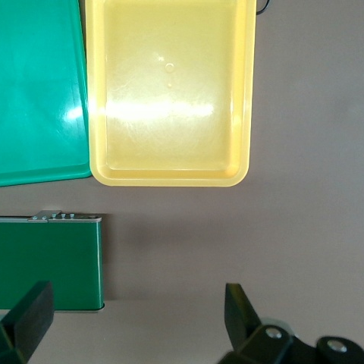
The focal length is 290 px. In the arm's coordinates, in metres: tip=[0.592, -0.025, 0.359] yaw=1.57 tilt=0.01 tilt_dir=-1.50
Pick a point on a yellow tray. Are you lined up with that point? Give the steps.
Yellow tray: pixel (171, 98)
Going straight down, the gripper lands at: (155, 193)
Gap right in the image ≈ 0.031 m
Gap up in the image ≈ 0.162 m
Image right, in the arm's axes = (cos(yaw), sin(yaw)) = (cos(1.57), sin(1.57)) = (0.001, 1.000)
Image up, in the arm's axes = (-sin(yaw), cos(yaw)) = (-1.000, 0.001)
Move = gap right * image right + gap up * image up = 0.031 * (0.001, 1.000) + 0.162 * (-1.000, 0.001) = (-0.162, 0.031) m
Goal = tip + move = (0.592, -0.025) + (-0.162, 0.031) = (0.430, 0.006) m
Length of the move = sqrt((-0.162)^2 + 0.031^2) = 0.165 m
Lined up (within 0.02 m)? 0.165 >= 0.02, so no
